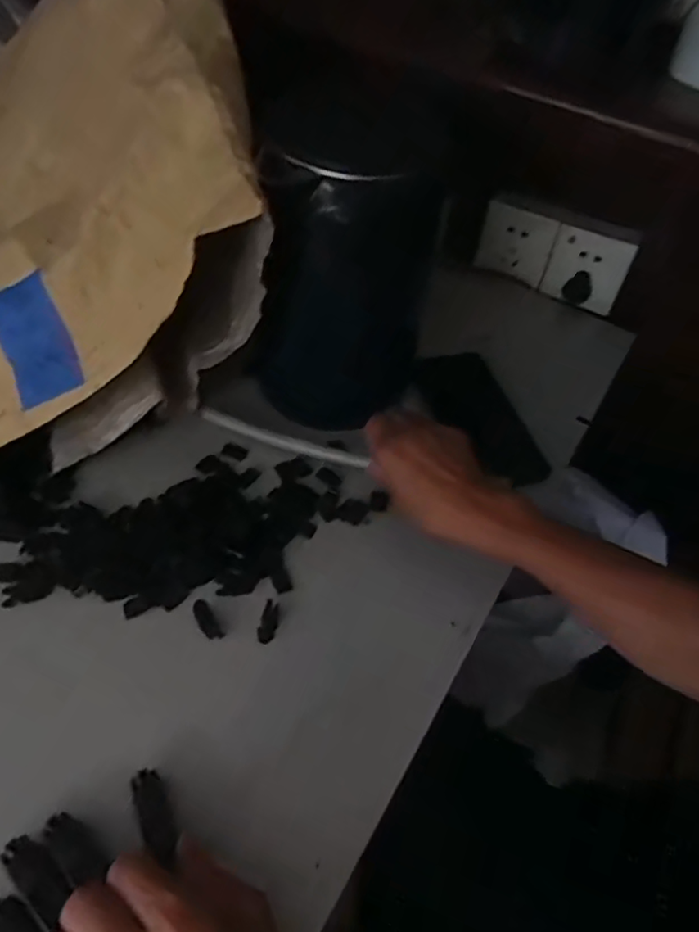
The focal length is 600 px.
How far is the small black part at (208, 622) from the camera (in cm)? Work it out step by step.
Opposite edges: (197, 599), (217, 639)
True span ~ 3.1 cm
Span in pixels = sqrt((217 - 197)**2 + (639 - 599)**2) = 45 px
Distance from the camera = focal length * true span / span in pixels = 600 * 3.1 / 45 = 41.3 cm
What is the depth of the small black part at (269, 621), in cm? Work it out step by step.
Opposite edges: (275, 601), (262, 644)
True span ~ 3.1 cm
Span in pixels = sqrt((275 - 262)**2 + (644 - 601)**2) = 45 px
Distance from the camera = focal length * true span / span in pixels = 600 * 3.1 / 45 = 41.3 cm
